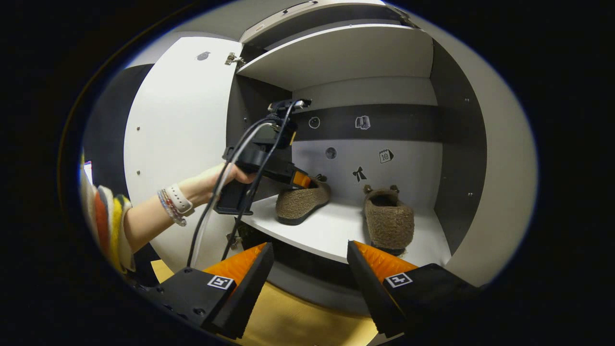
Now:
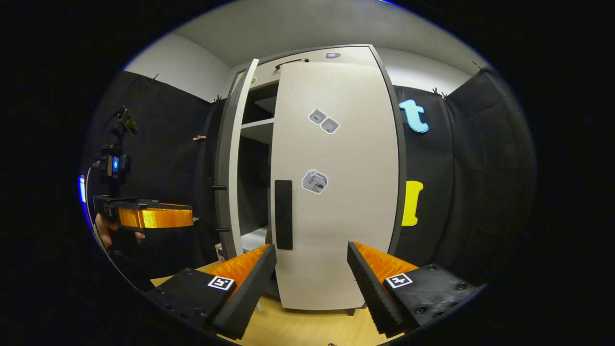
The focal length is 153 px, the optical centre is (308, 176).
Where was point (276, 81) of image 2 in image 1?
[284, 17]
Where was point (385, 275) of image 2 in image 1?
on the gripper
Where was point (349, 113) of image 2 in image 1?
out of view
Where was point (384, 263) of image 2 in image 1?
on the gripper
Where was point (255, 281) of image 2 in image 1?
on the gripper
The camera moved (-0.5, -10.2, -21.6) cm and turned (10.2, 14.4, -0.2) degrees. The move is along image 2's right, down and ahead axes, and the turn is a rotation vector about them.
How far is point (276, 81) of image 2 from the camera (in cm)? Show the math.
Same point in image 1: (284, 17)
Lens distortion: too large to triangulate
Depth by eye ≈ 47.0 cm
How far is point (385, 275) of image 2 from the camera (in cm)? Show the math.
Same point in image 1: it moves with the camera, so can't triangulate
Depth by eye ≈ 7.2 cm
